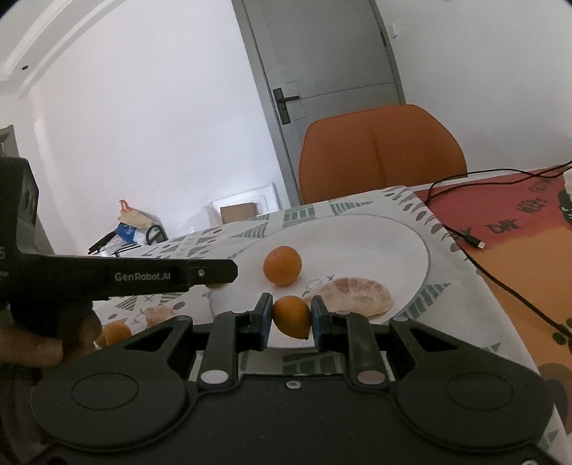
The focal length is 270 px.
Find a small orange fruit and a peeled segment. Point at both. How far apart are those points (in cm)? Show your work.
Small orange fruit: pixel (292, 316), depth ≈ 11.7 cm
Peeled segment: pixel (352, 295), depth ≈ 21.5 cm
Gap across the image ≈ 5.1 cm
Depth gap = 21.5 − 11.7 = 9.8 cm
Distance = √(gap across the image² + depth gap²) = √(5.1² + 9.8²) = 11.0 cm
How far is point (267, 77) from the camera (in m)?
1.425
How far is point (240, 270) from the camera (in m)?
0.288
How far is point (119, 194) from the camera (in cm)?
179.0
